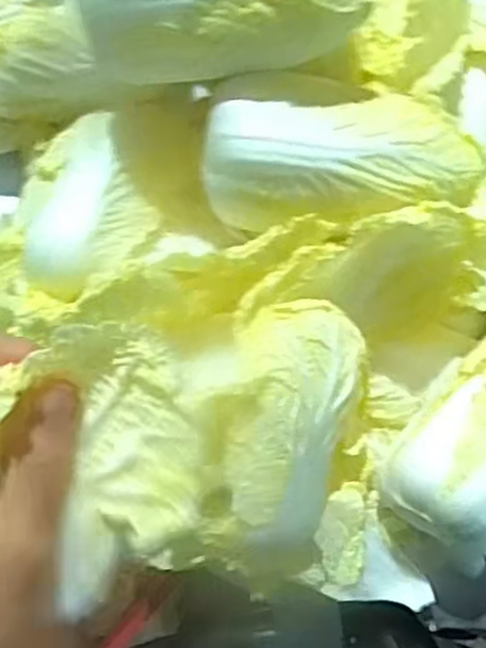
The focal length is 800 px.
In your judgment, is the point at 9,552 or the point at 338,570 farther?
the point at 338,570

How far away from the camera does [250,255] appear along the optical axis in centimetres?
50.2

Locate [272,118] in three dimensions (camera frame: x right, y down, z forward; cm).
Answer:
(1.8, -12.2, 48.8)

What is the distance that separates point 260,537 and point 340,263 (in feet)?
0.594

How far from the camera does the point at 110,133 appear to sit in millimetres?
561

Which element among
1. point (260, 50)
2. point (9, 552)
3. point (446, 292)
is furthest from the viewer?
point (446, 292)

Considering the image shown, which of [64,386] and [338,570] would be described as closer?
[64,386]

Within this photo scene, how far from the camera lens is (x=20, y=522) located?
0.761ft

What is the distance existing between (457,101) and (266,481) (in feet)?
1.028

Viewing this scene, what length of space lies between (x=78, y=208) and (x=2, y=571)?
34.3 centimetres

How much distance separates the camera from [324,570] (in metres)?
0.536

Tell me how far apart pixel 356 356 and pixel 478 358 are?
7.9 centimetres

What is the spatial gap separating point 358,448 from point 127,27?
29.9 cm

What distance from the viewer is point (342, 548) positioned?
532 millimetres

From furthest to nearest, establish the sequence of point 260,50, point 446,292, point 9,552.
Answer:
point 446,292
point 260,50
point 9,552

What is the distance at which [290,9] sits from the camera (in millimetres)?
455

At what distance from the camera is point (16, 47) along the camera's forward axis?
0.546 metres

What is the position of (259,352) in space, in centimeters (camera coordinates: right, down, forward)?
(1.0, 1.7, 48.1)

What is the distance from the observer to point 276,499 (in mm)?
496

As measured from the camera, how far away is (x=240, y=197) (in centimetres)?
50.3

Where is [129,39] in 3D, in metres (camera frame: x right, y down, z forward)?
(-0.066, -0.166, 0.487)

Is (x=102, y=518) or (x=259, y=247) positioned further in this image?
(x=259, y=247)

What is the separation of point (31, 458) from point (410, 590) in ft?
1.244
